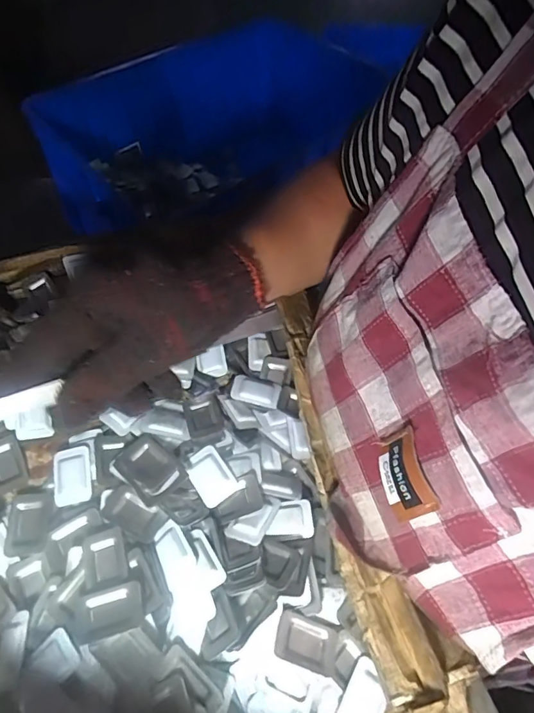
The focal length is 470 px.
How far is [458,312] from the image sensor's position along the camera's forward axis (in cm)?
23.1

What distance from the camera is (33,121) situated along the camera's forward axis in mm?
657

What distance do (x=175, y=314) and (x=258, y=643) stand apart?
0.21m

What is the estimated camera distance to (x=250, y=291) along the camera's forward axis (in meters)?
0.30

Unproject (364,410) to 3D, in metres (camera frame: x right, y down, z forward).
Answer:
(0.059, 0.033, 0.280)

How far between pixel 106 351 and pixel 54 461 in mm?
130

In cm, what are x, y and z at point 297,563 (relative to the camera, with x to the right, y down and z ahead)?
(1.9, 13.0, 29.3)

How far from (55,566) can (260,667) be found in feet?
0.48

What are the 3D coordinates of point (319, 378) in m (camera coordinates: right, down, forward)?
(0.036, 0.015, 0.316)

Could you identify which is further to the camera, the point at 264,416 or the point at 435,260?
the point at 264,416

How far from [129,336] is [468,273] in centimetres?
17.9

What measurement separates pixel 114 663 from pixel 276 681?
9.4cm

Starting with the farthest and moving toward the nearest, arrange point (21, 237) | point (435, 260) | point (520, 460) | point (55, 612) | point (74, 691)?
point (21, 237) > point (55, 612) > point (74, 691) > point (435, 260) > point (520, 460)

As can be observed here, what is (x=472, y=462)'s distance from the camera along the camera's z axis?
21.2 centimetres

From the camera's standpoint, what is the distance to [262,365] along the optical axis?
1.313 ft

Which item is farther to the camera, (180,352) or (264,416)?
(264,416)

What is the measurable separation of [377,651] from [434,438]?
0.452 ft

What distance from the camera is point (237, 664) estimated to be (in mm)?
277

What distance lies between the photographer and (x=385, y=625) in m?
0.28

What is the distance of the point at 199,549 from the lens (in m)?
0.30

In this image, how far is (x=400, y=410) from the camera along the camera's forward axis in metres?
0.25

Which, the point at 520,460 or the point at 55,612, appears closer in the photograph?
the point at 520,460

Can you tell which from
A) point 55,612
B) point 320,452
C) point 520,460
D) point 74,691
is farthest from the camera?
point 320,452
